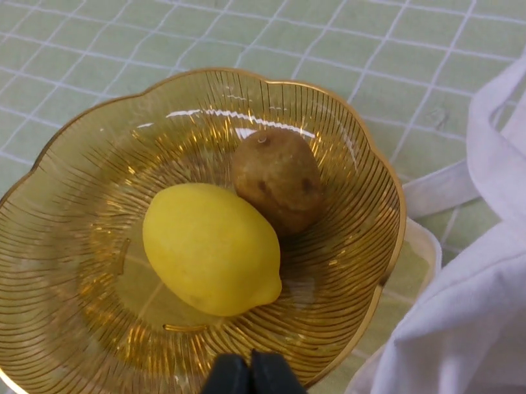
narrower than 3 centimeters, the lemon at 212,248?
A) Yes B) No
B) No
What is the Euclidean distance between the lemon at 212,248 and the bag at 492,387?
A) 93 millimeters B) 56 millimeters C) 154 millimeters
C) 154 millimeters
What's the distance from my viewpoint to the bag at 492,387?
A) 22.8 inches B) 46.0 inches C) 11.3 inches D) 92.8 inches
C) 11.3 inches
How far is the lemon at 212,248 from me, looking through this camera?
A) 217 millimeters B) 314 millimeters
B) 314 millimeters
